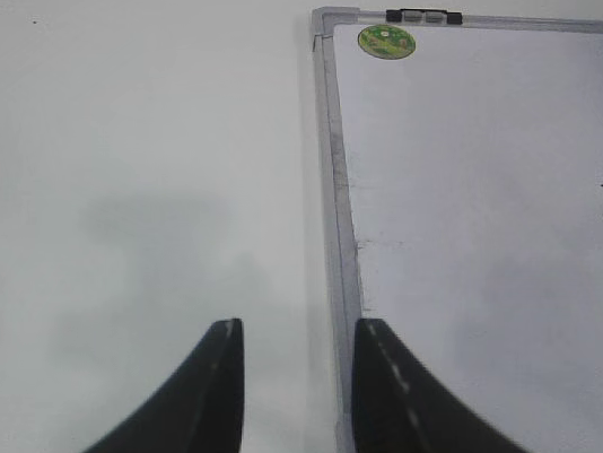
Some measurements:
The spot at pixel (422, 263) is how far from the camera?
Answer:
0.374 m
The spot at pixel (330, 89) and the spot at pixel (203, 110): distance?
Answer:
0.110 m
Which is nearer in depth, the spot at pixel (443, 17) or the spot at pixel (550, 111)?
Answer:
the spot at pixel (550, 111)
If I'm looking through this camera, how far away is the spot at pixel (203, 110)?
Answer:
0.458 m
Let me check the distance from the spot at pixel (550, 111) to the spot at pixel (204, 314).
Answer:
0.337 m
Quick one: depth of the spot at pixel (204, 314)?
Answer:
0.345 m
Not the pixel distance, the real one: how far is the spot at pixel (422, 263) from the spot at pixel (453, 111)?
Answer:
0.161 m
